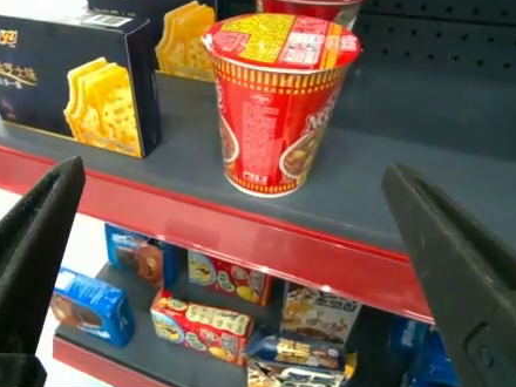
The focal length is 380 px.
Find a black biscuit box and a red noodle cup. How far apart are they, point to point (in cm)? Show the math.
Black biscuit box: pixel (68, 65), depth ≈ 28.7 cm
Red noodle cup: pixel (282, 54), depth ≈ 22.1 cm
Offset across the image ≈ 14.7 cm
Depth offset = 28.7 − 22.1 = 6.6 cm
Distance = √(offset across the image² + depth offset²) = √(14.7² + 6.6²) = 16.1 cm
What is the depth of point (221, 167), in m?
0.304
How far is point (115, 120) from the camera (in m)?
0.300
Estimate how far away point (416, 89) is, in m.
0.386
